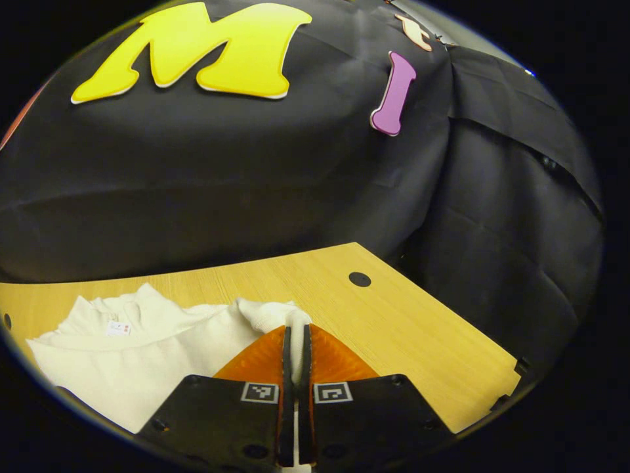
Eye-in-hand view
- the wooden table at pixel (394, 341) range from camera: 27.7 cm
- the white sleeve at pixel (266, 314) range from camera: 15.3 cm
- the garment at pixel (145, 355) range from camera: 13.8 cm
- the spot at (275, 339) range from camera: 11.2 cm
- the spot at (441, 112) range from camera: 52.4 cm
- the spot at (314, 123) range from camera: 31.8 cm
